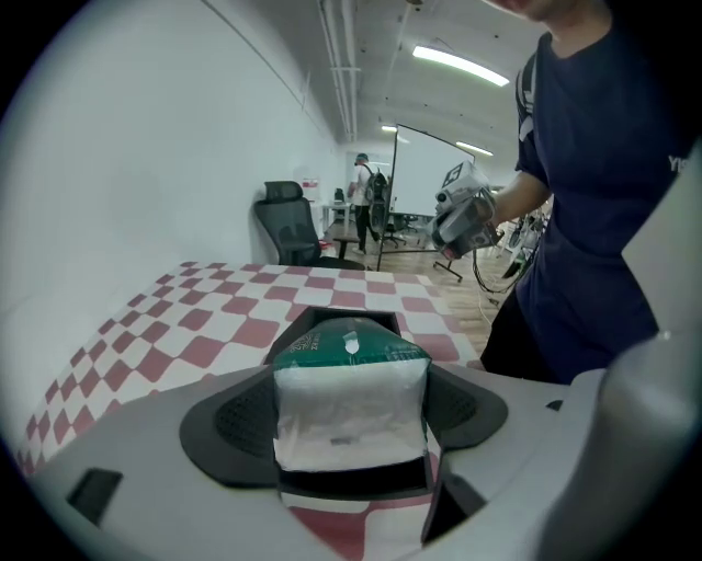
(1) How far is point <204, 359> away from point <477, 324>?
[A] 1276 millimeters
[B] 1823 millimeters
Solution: B
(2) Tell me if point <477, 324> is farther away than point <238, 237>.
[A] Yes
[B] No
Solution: A
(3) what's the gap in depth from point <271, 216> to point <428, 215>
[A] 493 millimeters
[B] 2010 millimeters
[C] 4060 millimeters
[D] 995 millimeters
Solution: A
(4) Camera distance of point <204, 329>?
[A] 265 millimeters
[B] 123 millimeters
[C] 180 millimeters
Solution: A
